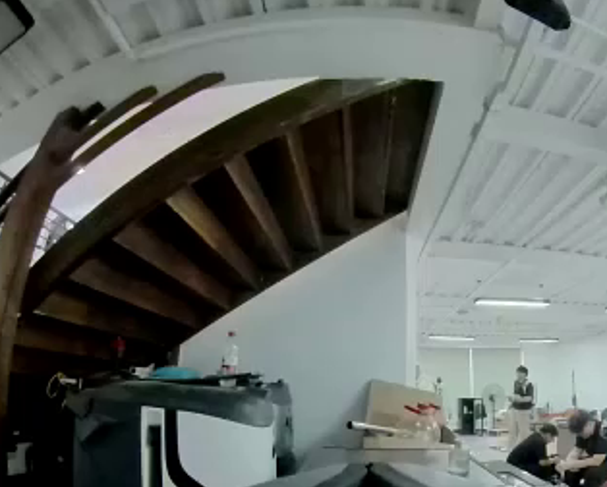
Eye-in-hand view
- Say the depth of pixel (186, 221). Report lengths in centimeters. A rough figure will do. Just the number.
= 135
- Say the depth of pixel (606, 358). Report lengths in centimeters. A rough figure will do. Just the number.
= 273
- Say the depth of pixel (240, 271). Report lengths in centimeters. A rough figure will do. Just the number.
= 191
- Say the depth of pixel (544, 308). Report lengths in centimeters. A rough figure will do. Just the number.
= 342
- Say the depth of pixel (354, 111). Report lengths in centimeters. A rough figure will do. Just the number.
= 147
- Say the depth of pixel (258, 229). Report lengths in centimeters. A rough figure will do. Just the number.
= 170
